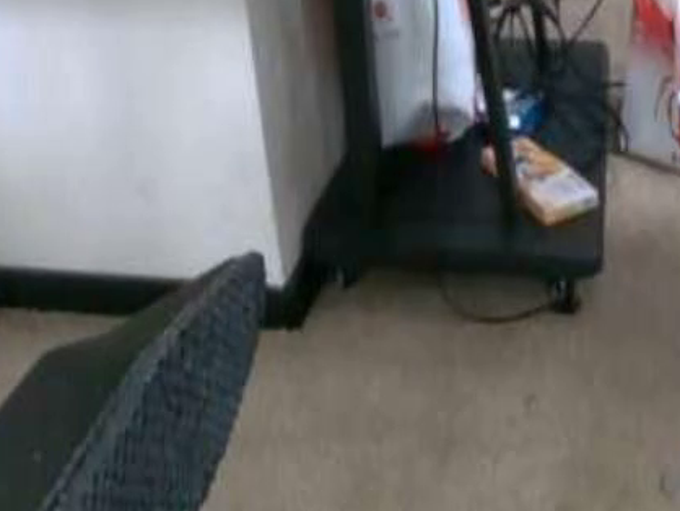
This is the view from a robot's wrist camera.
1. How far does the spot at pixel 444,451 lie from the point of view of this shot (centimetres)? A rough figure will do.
approximately 91 centimetres
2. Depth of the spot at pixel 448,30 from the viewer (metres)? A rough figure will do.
approximately 1.15 metres
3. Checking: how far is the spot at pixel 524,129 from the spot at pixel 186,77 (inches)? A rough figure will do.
approximately 22 inches
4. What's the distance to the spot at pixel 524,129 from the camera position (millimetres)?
approximately 1279 millimetres
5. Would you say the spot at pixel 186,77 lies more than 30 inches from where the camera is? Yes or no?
yes
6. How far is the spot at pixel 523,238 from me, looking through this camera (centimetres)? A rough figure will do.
approximately 107 centimetres
